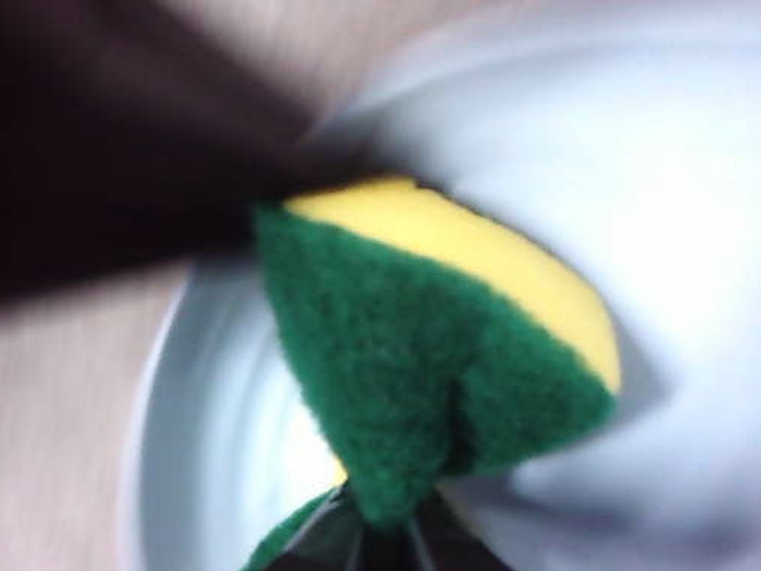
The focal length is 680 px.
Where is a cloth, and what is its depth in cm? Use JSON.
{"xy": [434, 347], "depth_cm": 13.7}
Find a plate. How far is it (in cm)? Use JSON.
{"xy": [734, 288], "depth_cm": 17.2}
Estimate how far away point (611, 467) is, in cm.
19.0
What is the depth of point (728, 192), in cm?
16.7
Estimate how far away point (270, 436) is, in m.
0.220
